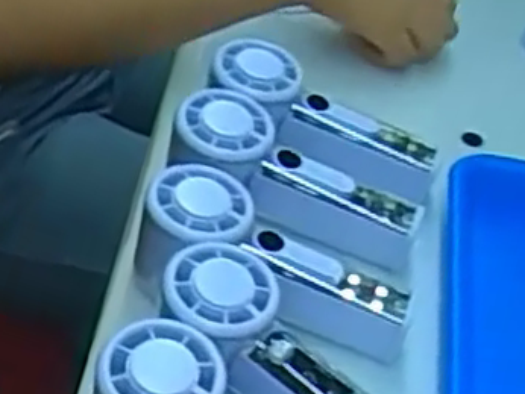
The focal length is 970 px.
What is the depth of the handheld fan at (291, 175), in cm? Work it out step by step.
Endpoints: (178, 110), (409, 253)
True size ≈ 15.9 cm
Size in pixels = sqrt((409 - 178)^2 + (253 - 110)^2) = 272 px
Depth = focal length * true size / size in pixels = 970 * 15.9 / 272 = 56.7 cm
